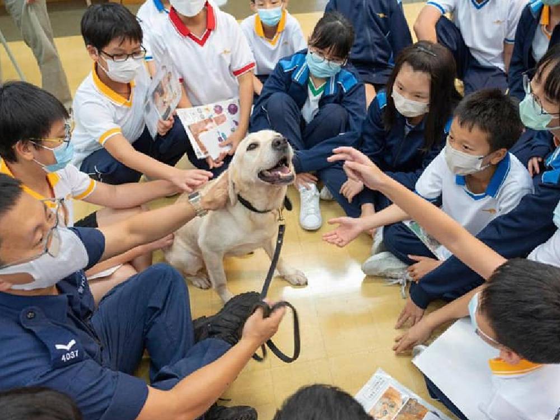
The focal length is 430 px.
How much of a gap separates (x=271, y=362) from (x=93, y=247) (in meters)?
0.99

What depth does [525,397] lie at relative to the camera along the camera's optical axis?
50.9 inches

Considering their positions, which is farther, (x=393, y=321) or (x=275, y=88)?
(x=275, y=88)

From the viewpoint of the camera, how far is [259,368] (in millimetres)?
1991

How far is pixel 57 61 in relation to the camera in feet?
12.0

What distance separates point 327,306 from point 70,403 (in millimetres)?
1546

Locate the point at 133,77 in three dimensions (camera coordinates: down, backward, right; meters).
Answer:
(-0.75, -2.45, -0.84)

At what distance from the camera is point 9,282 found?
44.9 inches

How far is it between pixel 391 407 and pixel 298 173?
61.7 inches

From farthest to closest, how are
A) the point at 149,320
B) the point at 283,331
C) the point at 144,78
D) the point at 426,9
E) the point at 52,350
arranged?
1. the point at 426,9
2. the point at 144,78
3. the point at 283,331
4. the point at 149,320
5. the point at 52,350

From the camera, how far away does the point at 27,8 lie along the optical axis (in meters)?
3.36

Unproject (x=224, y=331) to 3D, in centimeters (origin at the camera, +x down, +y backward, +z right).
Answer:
(51, -183, -24)

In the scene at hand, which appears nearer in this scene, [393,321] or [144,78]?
[393,321]

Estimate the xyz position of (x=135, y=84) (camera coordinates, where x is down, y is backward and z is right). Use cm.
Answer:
(-76, -261, -88)

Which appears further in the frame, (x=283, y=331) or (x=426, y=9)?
(x=426, y=9)

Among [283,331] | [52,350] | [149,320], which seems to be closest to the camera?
[52,350]

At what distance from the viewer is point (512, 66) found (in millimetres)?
2883

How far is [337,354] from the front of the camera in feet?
6.71

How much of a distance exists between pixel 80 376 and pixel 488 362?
136cm

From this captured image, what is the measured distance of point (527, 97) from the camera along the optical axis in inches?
70.4

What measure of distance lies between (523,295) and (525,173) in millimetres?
918

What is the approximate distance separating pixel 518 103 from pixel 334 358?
1424 millimetres

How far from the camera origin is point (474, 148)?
1818 mm
